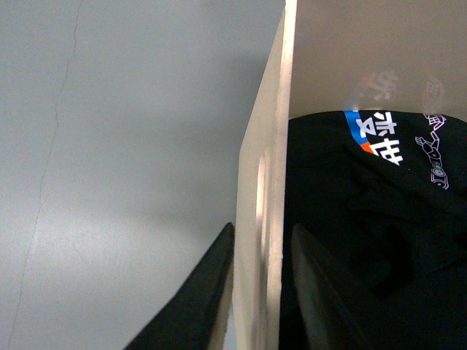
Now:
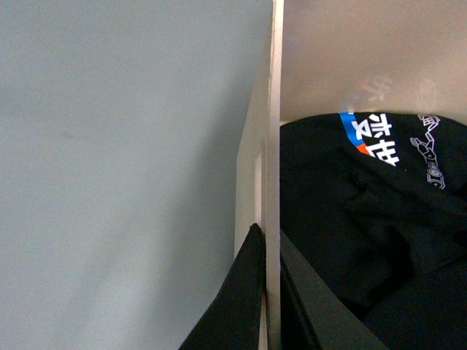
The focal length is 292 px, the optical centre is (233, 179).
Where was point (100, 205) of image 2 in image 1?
[69, 173]
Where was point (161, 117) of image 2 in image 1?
[146, 56]
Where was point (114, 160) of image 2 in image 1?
[85, 113]
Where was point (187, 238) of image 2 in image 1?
[183, 215]
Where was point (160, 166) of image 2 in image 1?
[145, 121]
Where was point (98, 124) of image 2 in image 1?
[62, 65]
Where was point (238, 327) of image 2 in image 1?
on the gripper
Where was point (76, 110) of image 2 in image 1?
[31, 46]
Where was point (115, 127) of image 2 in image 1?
[85, 69]
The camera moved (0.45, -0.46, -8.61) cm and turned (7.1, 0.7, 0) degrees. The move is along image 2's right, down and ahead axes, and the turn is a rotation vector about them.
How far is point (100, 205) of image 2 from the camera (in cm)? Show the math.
In image 1: (69, 173)
Lens distortion: small
With the camera's turn undone = (69, 173) rotated by (-7.1, -0.7, 0) degrees = (63, 209)
Shift in x = 63 - 100 = -37 px
Pixels from centre = 63 - 233 = -170 px
Depth = (focal length * move right - pixels from centre * move ahead) / shift = (292 * 0.45 - (-170) * (-8.61)) / (-37) = (131.4 - 1463.7) / (-37) = -1332.3 / (-37) = 36.0 cm
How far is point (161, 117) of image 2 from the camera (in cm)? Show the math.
In image 1: (146, 56)
Lens distortion: small
With the camera's turn undone = (146, 56) rotated by (-7.1, -0.7, 0) degrees = (146, 96)
Shift in y = 96 - 117 = -21 px
Pixels from centre = 96 - 179 = -83 px
Depth = (focal length * move down - pixels from centre * move ahead) / shift = (292 * (-0.46) - (-83) * (-8.61)) / (-21) = (-134.32 - 714.63) / (-21) = -848.95 / (-21) = 40.4 cm
